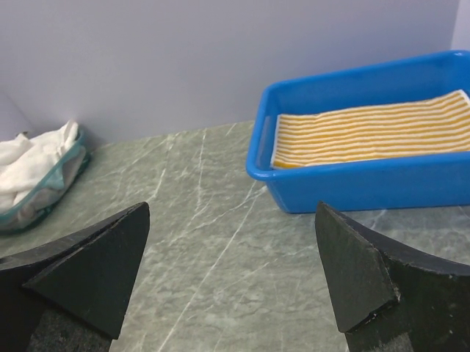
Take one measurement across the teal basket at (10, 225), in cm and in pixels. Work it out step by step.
Physical size ≈ 29.6 cm
Edges: (6, 233), (86, 148)
Size in pixels = √((86 − 6)² + (233 − 148)²) = 117 px
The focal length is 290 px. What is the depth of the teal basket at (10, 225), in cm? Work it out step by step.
Depth = focal length × physical size ÷ size in pixels = 290 × 29.6 ÷ 117 = 73.4 cm
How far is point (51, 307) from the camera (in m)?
0.074
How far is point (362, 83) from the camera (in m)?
0.595
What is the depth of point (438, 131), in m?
0.490
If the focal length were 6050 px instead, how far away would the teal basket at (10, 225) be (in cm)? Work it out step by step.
Depth = focal length × physical size ÷ size in pixels = 6050 × 29.6 ÷ 117 = 1530.6 cm
